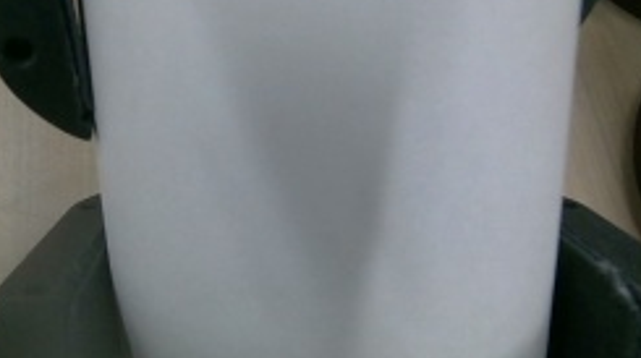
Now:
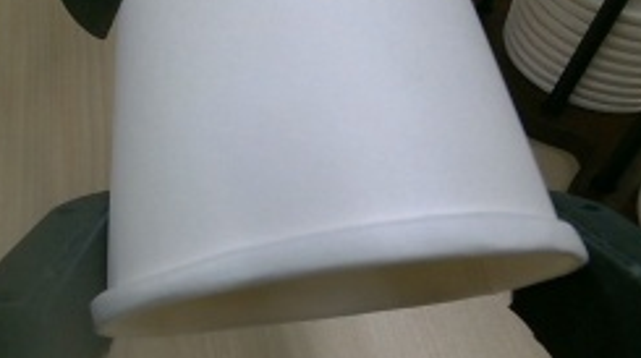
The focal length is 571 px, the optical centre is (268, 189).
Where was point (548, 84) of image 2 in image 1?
out of view
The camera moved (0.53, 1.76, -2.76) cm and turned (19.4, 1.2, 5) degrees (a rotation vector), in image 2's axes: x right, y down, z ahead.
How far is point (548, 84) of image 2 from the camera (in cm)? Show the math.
Match in image 1: out of view, so can't triangulate
Estimated depth ≈ 22.8 cm
